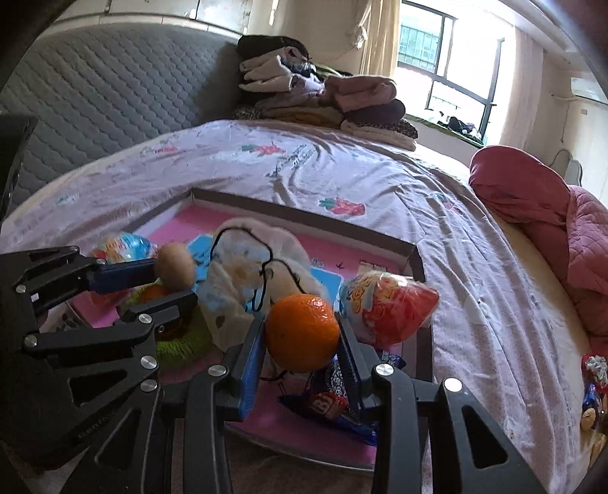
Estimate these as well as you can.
lens-to-point at 323,320 distance:
103 mm.
the point at 312,190 vs the point at 259,449 nearer camera:
The point at 259,449.
depth reading for the point at 466,260:
280 mm.
camera depth of the point at 324,447:
105 mm.
farther from camera (the point at 353,375 vs the point at 395,118):
The point at 395,118.
Euclidean distance the point at 466,260 to the point at 312,190:
269 mm.
